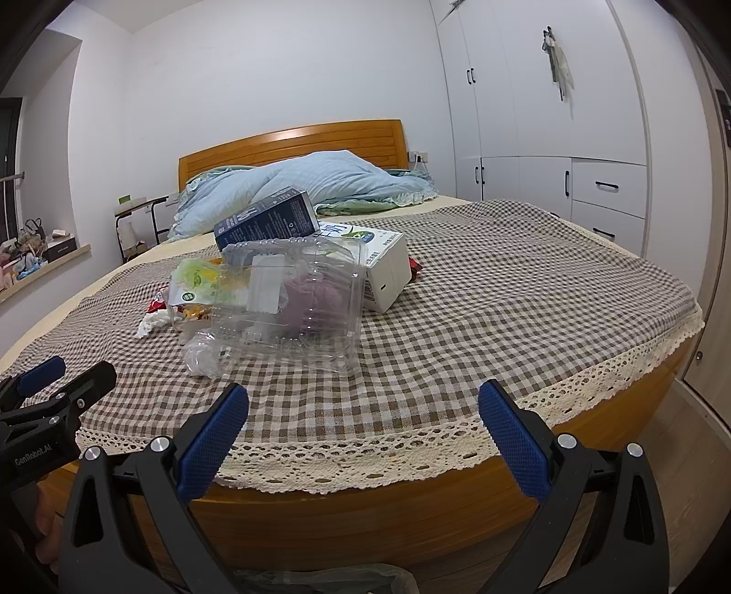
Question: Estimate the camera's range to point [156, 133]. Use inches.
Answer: around 59.3 in

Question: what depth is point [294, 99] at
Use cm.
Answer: around 165.2 cm

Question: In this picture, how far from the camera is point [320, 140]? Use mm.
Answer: around 1778 mm

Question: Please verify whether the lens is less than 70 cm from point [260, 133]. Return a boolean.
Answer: false

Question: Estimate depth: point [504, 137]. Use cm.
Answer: around 130.1 cm

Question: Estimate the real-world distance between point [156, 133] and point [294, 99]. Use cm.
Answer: around 119.1 cm

